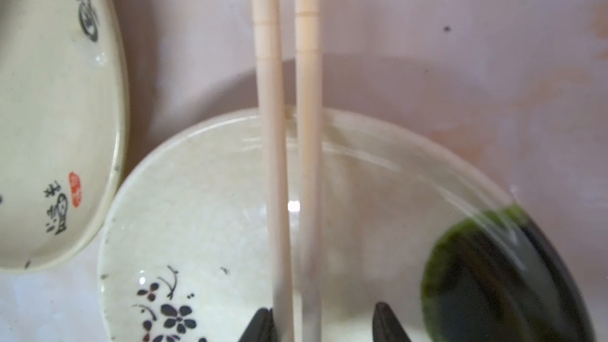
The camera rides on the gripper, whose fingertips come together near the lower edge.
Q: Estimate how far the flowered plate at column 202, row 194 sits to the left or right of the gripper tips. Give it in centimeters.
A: 3.8 cm left
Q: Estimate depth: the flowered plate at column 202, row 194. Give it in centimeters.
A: 9.4 cm
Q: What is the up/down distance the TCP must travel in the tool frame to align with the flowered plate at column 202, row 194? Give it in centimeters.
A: 3.4 cm up
